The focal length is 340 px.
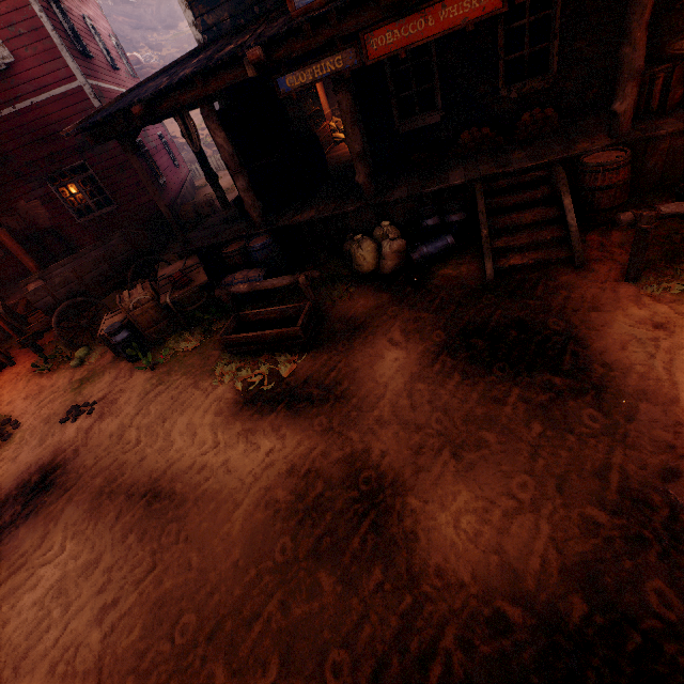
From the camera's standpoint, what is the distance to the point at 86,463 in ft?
16.3

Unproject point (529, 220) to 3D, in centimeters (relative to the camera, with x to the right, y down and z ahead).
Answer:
(290, -187, 529)

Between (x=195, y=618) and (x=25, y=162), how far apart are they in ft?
44.9

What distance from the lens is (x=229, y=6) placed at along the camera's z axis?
6512 mm

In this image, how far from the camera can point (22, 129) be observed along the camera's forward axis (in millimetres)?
10016

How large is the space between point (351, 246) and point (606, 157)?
407cm

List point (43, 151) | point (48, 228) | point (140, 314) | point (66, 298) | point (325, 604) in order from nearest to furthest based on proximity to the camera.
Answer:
point (325, 604) → point (140, 314) → point (66, 298) → point (43, 151) → point (48, 228)

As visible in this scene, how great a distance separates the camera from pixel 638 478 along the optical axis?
2732 millimetres

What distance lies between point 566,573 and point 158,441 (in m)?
4.82

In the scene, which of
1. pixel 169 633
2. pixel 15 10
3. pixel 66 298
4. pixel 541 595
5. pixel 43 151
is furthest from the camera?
pixel 43 151

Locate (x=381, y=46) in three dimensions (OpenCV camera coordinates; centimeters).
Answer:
(57, -429, 496)

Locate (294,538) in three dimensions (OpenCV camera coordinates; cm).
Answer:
(-45, 185, 323)

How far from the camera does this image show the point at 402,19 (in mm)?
4727

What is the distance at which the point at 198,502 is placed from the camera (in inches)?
152

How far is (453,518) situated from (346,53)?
20.5 ft

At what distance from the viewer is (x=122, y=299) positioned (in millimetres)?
6660

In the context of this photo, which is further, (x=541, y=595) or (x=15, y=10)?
(x=15, y=10)

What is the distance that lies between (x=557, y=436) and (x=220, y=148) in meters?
7.07

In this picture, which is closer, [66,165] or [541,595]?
[541,595]

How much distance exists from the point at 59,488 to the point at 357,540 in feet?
14.5

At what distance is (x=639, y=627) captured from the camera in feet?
7.02

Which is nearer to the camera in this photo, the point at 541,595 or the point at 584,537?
the point at 541,595

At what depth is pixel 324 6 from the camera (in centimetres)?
474
